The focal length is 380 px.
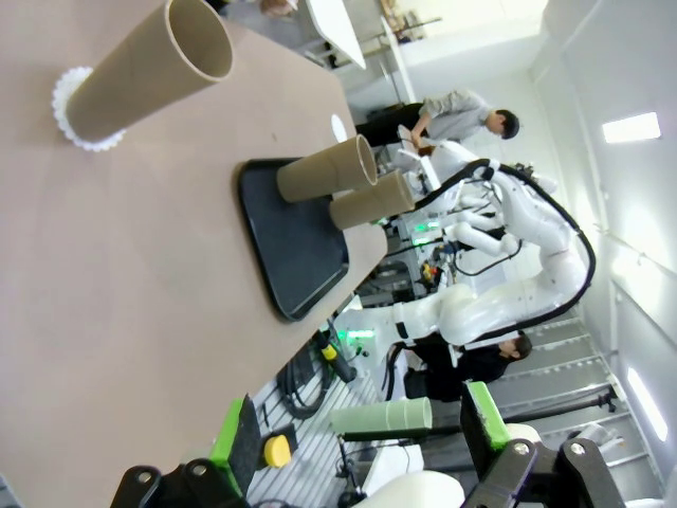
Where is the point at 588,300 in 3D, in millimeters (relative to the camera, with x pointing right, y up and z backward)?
(3260, -516, -4277)

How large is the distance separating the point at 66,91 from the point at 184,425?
1.199ft

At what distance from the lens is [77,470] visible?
0.23 meters

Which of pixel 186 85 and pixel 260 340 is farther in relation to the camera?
pixel 260 340

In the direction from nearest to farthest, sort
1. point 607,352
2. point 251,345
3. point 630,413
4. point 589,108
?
point 251,345 → point 630,413 → point 589,108 → point 607,352

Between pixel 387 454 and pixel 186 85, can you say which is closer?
pixel 186 85

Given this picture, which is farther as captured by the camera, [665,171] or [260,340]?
[665,171]

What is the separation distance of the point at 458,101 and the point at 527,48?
2.13 metres

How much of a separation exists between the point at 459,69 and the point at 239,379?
4.34m

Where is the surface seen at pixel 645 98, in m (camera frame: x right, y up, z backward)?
(2.272, 1.191, -2.003)

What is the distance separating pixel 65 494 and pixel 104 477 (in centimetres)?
4.5

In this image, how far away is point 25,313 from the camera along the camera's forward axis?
0.758ft

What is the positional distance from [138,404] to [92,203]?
0.20 metres

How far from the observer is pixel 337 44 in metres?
1.30

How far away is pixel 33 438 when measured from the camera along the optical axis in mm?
206

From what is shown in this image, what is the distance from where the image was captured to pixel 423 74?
3829 millimetres

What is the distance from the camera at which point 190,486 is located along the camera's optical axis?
0.290ft

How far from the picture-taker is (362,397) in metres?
1.17

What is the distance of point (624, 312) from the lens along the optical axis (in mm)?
3173

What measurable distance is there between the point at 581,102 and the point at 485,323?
3543mm

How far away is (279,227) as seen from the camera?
63.6cm

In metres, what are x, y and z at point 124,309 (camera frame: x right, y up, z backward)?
(-0.204, -0.047, -0.328)

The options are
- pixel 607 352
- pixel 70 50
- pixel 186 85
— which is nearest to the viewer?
pixel 186 85
